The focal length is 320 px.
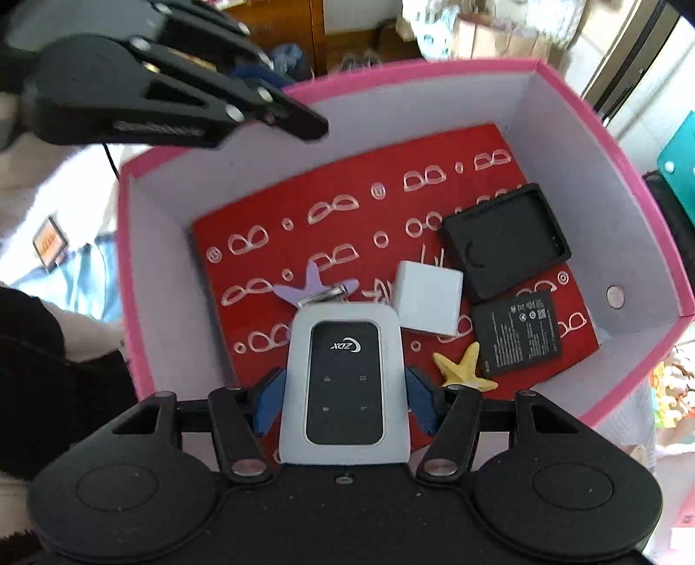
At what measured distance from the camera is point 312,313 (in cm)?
15.5

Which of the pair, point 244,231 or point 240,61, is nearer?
point 240,61

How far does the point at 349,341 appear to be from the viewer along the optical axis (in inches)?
5.71

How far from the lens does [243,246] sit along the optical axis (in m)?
0.214

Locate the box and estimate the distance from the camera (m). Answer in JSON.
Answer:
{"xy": [417, 69], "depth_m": 0.152}

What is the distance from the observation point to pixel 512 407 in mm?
82

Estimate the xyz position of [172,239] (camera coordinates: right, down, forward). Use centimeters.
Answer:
(-11.1, -4.0, 18.6)

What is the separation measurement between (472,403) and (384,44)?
1655 mm

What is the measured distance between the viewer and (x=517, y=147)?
0.732ft

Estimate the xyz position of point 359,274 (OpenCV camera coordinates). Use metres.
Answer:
(0.011, -0.018, 0.212)

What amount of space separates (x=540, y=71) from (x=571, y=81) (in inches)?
41.82

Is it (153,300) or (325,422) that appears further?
(153,300)

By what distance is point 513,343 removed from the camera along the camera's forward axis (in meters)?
0.195

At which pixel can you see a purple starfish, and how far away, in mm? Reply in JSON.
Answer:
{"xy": [308, 282], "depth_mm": 209}

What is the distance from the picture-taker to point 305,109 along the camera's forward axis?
0.468 ft

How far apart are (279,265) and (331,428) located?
124 mm

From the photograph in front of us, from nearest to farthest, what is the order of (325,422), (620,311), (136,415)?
(136,415) < (325,422) < (620,311)

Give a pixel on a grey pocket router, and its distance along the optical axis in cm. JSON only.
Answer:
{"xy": [343, 377], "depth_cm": 13.4}

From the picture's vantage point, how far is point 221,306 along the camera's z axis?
8.20 inches

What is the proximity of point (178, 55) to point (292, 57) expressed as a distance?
0.936m
